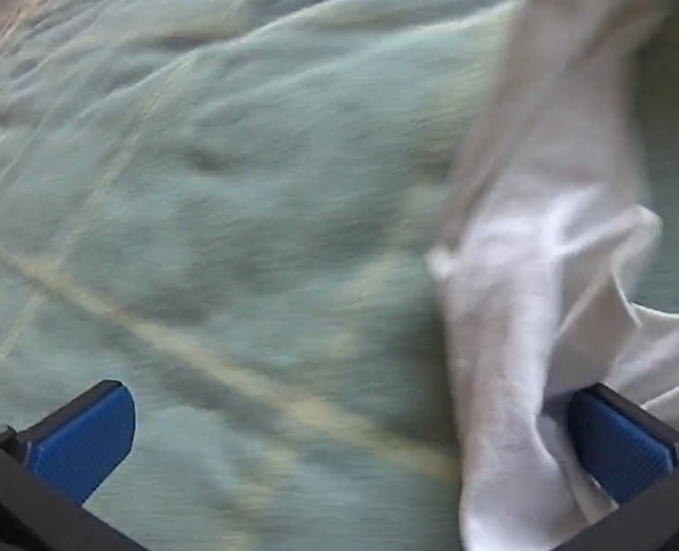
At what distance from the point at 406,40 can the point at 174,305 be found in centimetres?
13.0

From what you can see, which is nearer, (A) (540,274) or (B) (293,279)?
(A) (540,274)

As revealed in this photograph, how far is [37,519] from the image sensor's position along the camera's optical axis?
71mm

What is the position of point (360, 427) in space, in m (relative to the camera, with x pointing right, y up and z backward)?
(0.005, -0.039, -0.170)

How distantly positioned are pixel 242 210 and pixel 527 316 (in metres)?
0.131

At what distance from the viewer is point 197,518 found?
0.179 meters

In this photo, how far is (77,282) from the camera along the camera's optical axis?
0.267 metres

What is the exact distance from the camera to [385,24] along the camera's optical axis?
25.4cm

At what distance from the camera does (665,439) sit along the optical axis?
9.8 centimetres

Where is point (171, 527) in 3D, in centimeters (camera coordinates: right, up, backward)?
(-4.9, -7.4, -18.1)

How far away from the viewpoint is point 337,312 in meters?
0.193

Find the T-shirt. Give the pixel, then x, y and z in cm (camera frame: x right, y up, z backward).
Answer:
(549,236), at (4.7, 0.8, -14.6)

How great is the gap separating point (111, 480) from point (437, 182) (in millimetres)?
140

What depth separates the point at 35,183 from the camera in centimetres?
33.6

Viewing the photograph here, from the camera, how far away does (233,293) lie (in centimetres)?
21.9

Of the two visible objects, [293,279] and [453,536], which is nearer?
[453,536]

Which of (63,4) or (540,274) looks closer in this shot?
(540,274)

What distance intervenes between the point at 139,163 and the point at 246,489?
16.9cm
